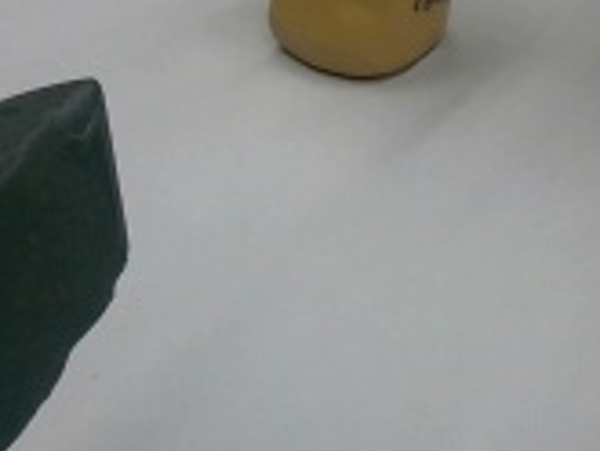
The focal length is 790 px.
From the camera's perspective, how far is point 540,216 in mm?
260

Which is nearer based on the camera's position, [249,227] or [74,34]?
[249,227]

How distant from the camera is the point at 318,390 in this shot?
210 millimetres

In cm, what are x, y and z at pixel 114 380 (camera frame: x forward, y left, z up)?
(21.5, 4.5, -3.8)

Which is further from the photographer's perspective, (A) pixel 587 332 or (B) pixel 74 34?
(B) pixel 74 34

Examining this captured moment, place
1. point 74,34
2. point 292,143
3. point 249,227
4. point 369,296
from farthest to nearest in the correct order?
point 74,34, point 292,143, point 249,227, point 369,296

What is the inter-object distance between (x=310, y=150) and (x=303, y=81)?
0.048m

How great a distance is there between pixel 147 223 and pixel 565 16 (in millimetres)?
239

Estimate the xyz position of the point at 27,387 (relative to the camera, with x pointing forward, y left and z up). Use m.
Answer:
(0.077, 0.023, -0.014)

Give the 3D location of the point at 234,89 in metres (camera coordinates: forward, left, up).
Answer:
(0.321, 0.025, 0.055)

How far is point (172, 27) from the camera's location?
0.360 meters

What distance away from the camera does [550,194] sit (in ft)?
0.881

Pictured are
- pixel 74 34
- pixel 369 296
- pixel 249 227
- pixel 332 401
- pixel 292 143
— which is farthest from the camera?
pixel 74 34

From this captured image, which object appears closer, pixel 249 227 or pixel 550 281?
pixel 550 281

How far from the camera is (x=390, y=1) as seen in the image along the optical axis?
0.993ft

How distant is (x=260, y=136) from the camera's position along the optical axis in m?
0.296

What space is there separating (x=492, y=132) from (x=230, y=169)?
100 mm

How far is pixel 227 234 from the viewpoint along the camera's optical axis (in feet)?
0.841

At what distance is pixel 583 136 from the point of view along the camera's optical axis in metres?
0.296

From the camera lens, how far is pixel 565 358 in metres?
0.214

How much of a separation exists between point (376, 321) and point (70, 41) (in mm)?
200

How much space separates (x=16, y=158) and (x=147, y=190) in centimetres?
20.1

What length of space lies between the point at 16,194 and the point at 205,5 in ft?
1.056
